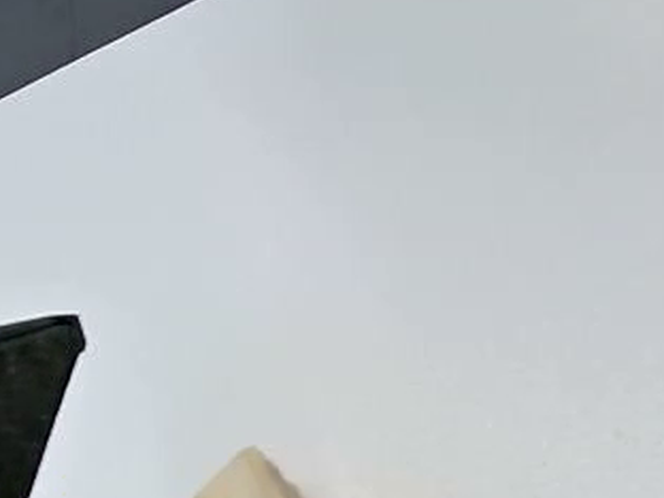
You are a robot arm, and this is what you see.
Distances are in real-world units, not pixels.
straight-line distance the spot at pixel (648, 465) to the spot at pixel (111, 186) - 22.8 cm
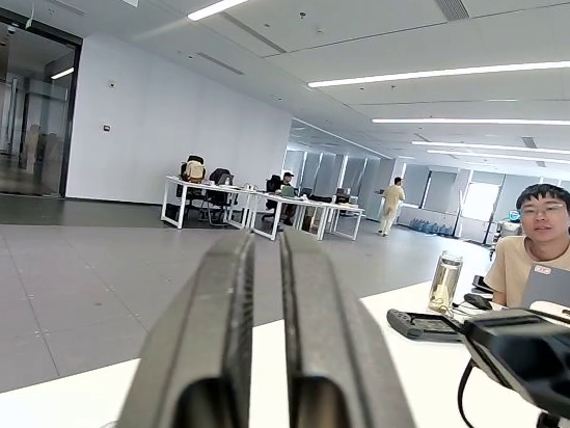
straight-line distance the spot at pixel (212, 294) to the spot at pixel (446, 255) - 104.9 cm
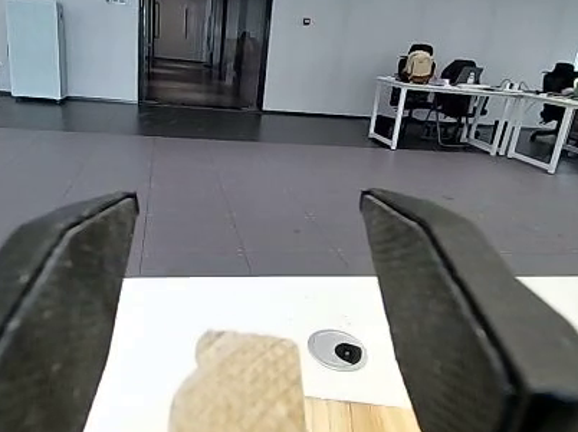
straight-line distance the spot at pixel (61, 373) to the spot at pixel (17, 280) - 1.6 cm
